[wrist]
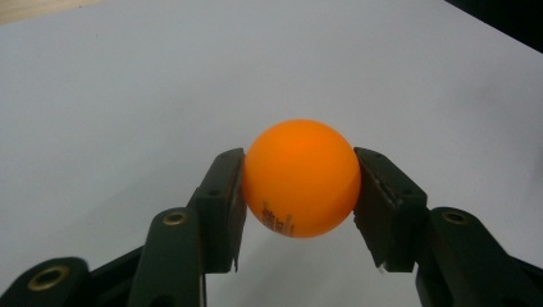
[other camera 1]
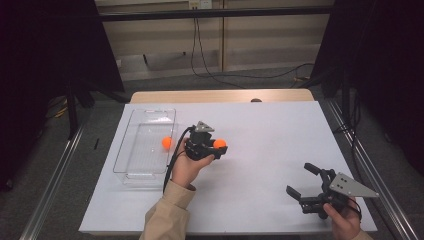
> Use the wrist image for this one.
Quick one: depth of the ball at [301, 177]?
The depth is 68 mm.
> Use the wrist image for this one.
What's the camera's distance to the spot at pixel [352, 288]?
It's roughly 160 mm from the lens.
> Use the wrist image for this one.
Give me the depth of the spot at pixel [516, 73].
Somewhere near 311 mm.
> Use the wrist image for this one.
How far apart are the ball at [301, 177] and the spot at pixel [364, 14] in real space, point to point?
About 328 mm, straight-line.
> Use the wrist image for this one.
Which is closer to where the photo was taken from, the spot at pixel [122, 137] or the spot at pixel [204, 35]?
It looks like the spot at pixel [122, 137] is nearer.
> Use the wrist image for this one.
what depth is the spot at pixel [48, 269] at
About 55 mm from the camera.
